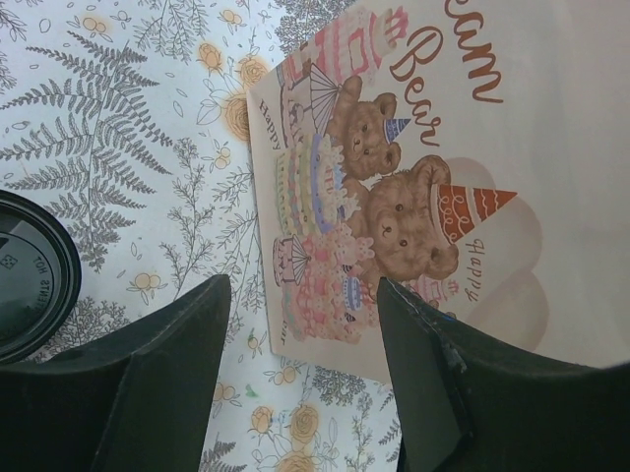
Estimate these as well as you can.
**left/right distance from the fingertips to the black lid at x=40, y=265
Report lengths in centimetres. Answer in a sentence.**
To be in line with the black lid at x=40, y=265, the fingertips should slide 14.9 centimetres to the left.

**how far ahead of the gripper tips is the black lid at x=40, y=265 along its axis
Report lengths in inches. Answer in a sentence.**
Ignoring sideways offset, the black lid at x=40, y=265 is ahead of the fingertips along the tool axis by 1.7 inches.

